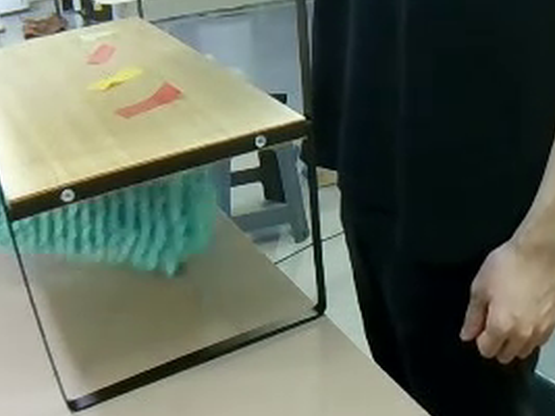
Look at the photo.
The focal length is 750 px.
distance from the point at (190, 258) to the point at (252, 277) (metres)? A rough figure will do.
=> About 0.07 m, straight-line.
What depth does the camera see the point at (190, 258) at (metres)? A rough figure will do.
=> That's 0.67 m.
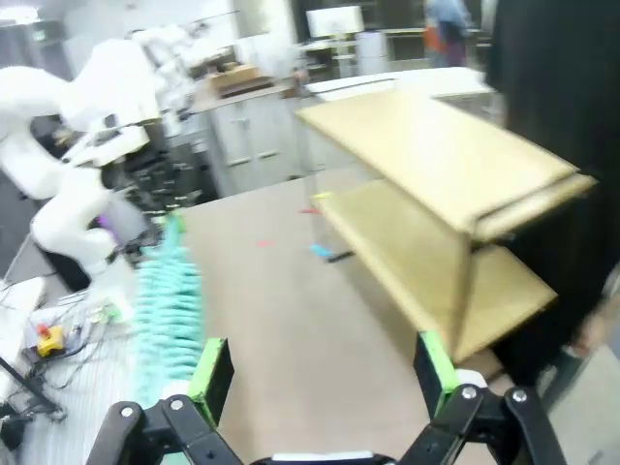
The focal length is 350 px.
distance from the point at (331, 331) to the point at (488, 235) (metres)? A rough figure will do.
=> About 0.42 m, straight-line.
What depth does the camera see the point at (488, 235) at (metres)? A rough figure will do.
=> That's 0.25 m.
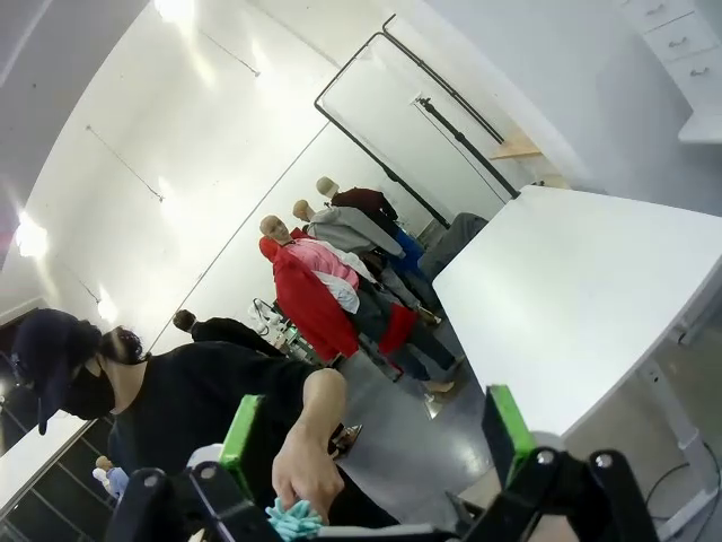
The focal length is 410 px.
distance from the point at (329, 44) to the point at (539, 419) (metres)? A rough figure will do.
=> About 5.85 m, straight-line.
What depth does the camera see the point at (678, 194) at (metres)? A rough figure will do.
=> That's 1.15 m.
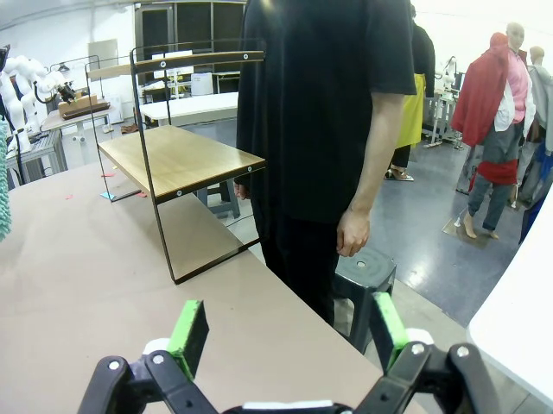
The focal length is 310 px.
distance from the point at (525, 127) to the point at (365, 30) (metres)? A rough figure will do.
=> About 1.85 m, straight-line.
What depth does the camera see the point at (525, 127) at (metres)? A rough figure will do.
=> That's 1.54 m.
